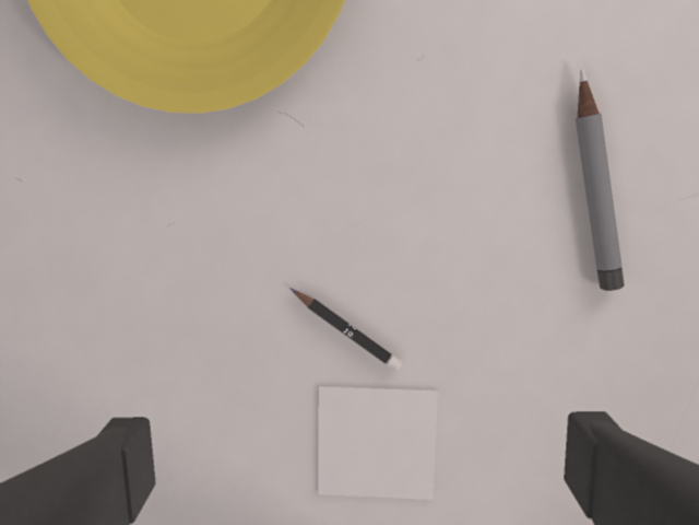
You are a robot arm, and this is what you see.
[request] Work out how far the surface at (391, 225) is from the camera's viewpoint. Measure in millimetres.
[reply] Maybe 367 millimetres.
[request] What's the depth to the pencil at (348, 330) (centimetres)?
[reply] It's roughly 37.4 centimetres from the lens.
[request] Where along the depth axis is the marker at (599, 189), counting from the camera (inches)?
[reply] That's 13.5 inches.
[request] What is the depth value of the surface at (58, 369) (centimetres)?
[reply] The surface at (58, 369) sits about 39.9 centimetres away.
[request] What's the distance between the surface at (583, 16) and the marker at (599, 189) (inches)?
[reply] Straight line: 3.9 inches.
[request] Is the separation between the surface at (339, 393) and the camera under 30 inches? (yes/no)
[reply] yes
